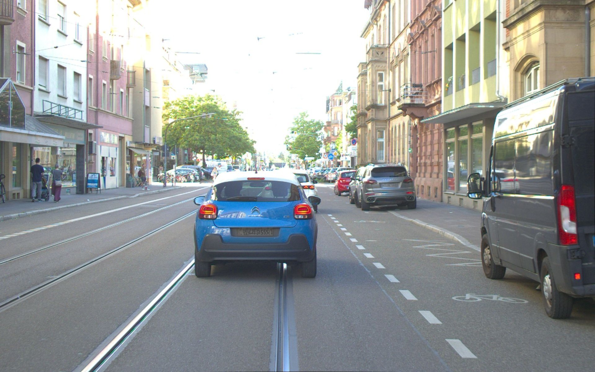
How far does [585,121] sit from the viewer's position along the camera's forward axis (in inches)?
411

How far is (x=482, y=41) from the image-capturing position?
124 feet

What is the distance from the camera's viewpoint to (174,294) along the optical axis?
12905mm

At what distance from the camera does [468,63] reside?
40.8 m

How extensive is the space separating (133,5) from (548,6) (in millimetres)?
53982

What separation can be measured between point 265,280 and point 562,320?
458 cm

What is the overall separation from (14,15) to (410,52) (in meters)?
26.0

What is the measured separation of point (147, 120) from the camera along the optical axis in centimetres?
7851

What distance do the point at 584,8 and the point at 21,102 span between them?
2228cm

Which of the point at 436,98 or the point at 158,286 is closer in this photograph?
the point at 158,286

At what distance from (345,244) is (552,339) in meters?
11.3

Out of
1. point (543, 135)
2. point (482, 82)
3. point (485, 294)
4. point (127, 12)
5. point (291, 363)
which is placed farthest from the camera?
point (127, 12)

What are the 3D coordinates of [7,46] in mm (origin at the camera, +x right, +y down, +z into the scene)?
(-11645, -5432, 42940)

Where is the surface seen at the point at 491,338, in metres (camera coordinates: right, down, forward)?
(1.81, 1.44, 9.83)

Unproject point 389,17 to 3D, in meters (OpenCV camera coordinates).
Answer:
(6.53, -11.44, 74.14)

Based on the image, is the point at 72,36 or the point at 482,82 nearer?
the point at 482,82

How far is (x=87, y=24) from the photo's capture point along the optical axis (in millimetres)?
58564

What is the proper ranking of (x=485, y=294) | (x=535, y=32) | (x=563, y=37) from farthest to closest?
(x=535, y=32) > (x=563, y=37) > (x=485, y=294)

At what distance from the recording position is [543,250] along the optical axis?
464 inches

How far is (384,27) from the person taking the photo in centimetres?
7725

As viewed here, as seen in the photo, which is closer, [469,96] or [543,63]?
[543,63]

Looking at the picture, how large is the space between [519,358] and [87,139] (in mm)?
50598

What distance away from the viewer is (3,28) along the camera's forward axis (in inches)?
1663
